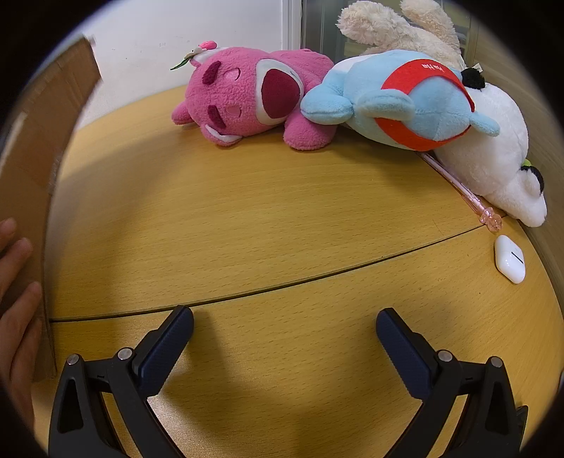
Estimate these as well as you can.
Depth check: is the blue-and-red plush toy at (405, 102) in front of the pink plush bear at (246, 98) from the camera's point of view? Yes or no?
Yes.
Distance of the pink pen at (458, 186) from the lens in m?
Depth: 0.167 metres.
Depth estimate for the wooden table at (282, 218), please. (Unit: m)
0.144 metres.
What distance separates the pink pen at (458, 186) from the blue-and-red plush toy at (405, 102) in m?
Looks like 0.127 metres.
